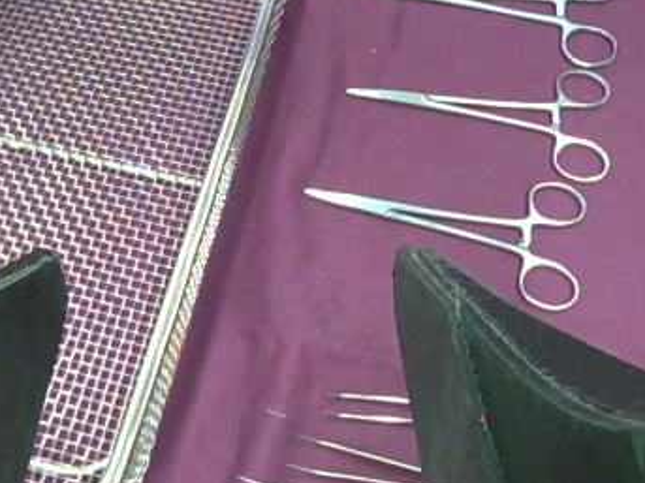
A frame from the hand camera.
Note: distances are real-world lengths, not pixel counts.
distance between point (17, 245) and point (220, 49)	0.153 metres.
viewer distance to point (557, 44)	0.415 metres.
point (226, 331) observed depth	0.355 metres.
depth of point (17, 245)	0.368 metres.
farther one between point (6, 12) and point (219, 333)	Point (6, 12).
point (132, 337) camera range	0.357 metres.
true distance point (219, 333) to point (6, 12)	0.232 metres.
